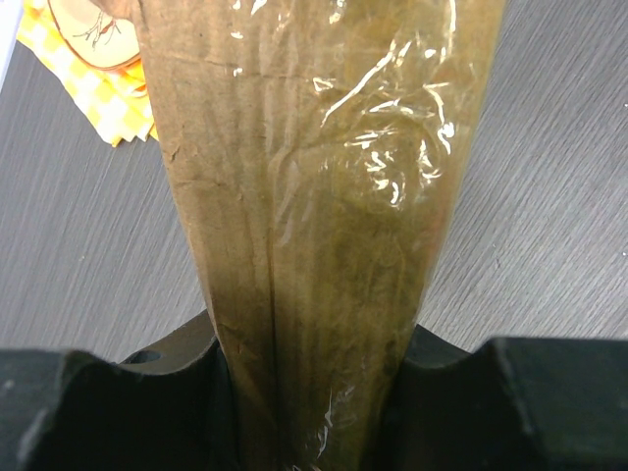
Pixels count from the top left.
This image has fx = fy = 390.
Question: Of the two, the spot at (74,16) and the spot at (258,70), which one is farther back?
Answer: The spot at (74,16)

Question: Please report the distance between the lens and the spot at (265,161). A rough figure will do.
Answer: About 6 centimeters

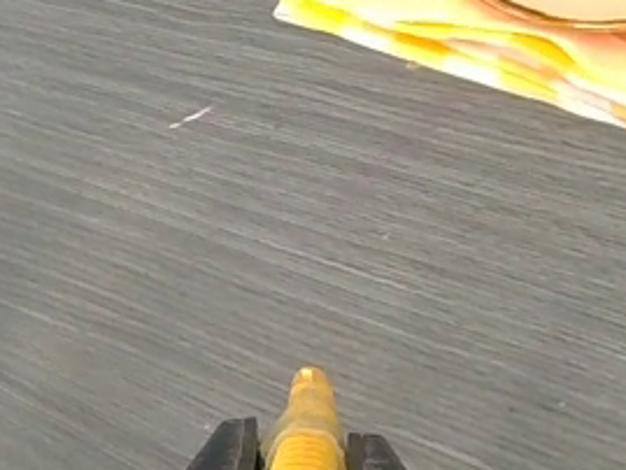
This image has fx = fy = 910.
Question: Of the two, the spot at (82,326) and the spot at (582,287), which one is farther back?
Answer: The spot at (82,326)

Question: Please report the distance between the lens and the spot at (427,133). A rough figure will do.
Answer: About 37 centimeters

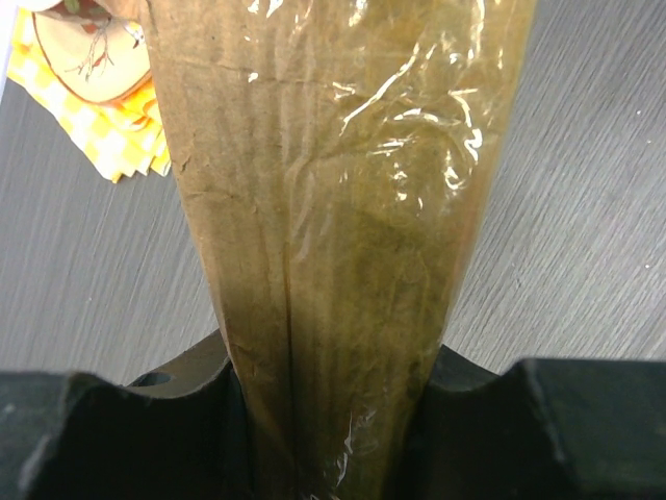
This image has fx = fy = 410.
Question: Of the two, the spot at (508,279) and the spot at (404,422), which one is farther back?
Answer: The spot at (508,279)

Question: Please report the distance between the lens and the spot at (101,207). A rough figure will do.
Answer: About 42 centimeters

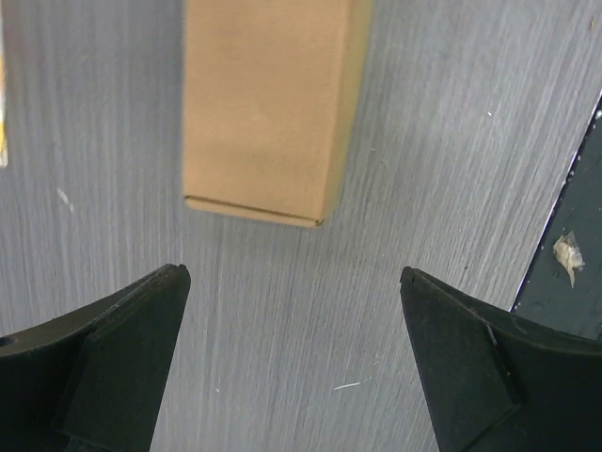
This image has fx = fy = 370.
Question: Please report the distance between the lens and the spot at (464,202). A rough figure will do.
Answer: About 25 centimeters

